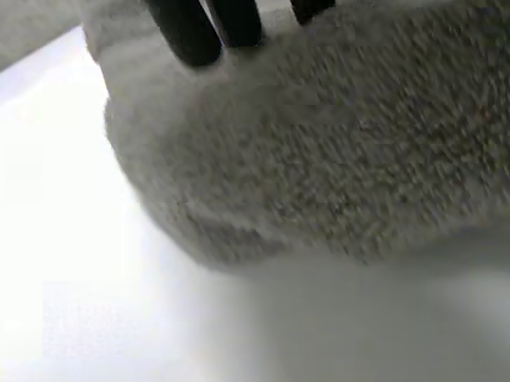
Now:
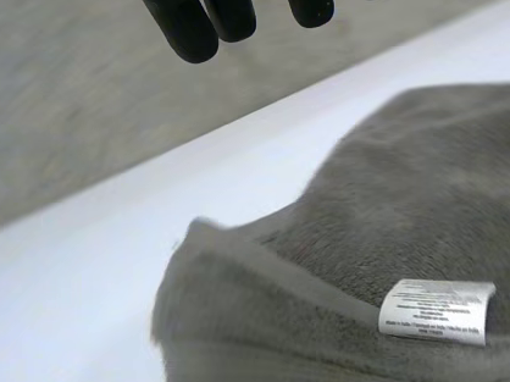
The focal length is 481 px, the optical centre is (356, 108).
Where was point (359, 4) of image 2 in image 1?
out of view
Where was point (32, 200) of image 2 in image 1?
out of view
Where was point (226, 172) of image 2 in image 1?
out of view
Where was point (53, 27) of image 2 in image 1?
out of view
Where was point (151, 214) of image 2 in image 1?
out of view
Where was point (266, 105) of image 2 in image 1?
[2, 71]
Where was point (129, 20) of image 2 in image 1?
out of view
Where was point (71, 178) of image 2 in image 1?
out of view
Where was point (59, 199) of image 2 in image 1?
out of view
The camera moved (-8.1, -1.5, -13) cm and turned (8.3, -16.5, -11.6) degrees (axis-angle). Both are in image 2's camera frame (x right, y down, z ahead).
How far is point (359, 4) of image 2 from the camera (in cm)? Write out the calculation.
Match in image 1: out of view, so can't triangulate
Depth by eye ≈ 81.6 cm
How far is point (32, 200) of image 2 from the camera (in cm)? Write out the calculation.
Match in image 1: out of view, so can't triangulate
Depth by eye ≈ 62.1 cm
